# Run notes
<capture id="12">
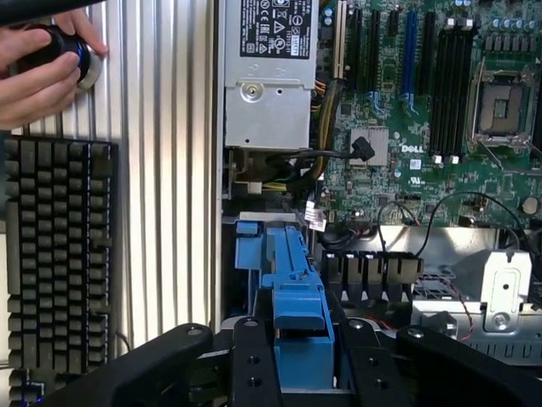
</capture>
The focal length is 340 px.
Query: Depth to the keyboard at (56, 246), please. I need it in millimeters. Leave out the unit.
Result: 401
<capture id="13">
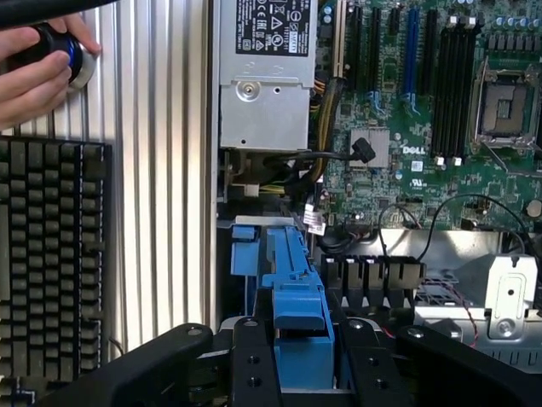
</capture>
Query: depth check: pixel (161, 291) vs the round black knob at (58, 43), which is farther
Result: pixel (161, 291)
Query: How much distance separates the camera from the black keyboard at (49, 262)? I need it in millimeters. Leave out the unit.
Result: 385
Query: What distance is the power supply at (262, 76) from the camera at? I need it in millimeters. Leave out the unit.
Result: 235
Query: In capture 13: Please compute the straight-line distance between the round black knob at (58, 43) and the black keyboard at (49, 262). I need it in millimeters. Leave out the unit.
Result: 241
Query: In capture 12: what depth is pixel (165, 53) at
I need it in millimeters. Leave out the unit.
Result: 404
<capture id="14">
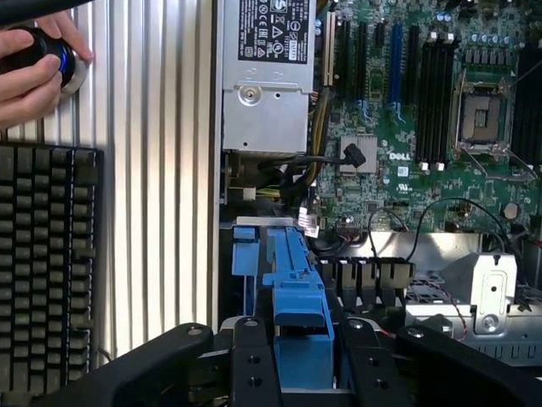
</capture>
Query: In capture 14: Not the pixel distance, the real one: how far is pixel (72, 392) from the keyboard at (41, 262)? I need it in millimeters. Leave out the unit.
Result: 367
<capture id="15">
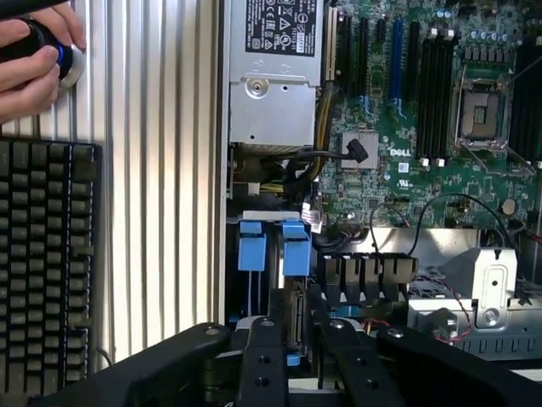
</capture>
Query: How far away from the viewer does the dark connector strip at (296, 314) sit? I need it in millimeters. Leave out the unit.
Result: 277
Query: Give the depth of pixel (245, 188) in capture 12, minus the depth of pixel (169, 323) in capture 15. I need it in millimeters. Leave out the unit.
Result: -131
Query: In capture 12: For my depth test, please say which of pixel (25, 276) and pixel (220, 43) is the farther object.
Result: pixel (25, 276)
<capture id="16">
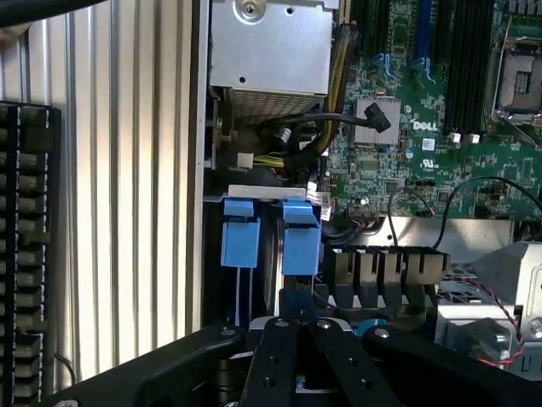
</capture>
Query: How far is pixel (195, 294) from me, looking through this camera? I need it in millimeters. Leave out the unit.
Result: 179
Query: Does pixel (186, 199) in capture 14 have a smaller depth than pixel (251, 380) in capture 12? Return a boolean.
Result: False
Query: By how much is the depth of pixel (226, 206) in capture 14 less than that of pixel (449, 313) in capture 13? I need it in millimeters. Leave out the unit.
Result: 44
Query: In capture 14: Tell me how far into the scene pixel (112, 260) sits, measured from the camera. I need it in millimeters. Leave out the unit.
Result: 419
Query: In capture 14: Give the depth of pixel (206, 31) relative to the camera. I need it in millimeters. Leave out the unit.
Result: 401
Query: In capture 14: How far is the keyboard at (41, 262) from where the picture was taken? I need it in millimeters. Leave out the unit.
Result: 374
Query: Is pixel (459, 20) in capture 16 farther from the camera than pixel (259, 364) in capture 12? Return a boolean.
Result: True
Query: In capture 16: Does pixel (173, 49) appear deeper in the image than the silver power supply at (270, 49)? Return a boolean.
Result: True
